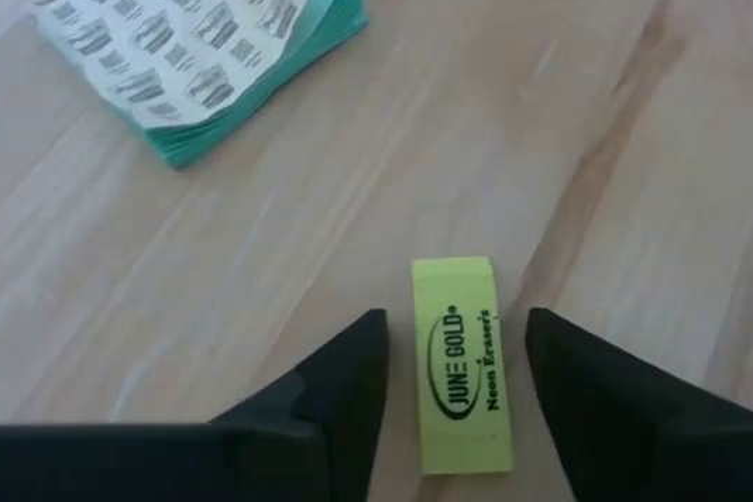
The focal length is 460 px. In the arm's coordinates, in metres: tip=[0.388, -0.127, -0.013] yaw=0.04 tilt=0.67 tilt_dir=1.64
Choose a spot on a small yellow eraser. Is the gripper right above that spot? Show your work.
Small yellow eraser: at (461, 364)
Going straight down, the gripper lands at: (460, 331)
Offset right in the picture ≈ 0.000 m
Offset up in the picture ≈ -0.007 m
Picture right, in the arm's axes = (cos(yaw), sin(yaw)) = (cos(0.04), sin(0.04)) = (0.999, 0.040)
Picture up, in the arm's axes = (-sin(yaw), cos(yaw)) = (-0.040, 0.999)
Move = offset right * picture right + offset up * picture up = 0.000 * (0.999, 0.040) + (-0.007) * (-0.040, 0.999) = (0.000, -0.007) m
New position = tip + move = (0.388, -0.127) + (0.000, -0.007) = (0.388, -0.134) m
Distance to move = sqrt(0.000^2 + (-0.007)^2) = 0.007 m
Lined up (within 0.02 m)? 0.007 < 0.02, so yes
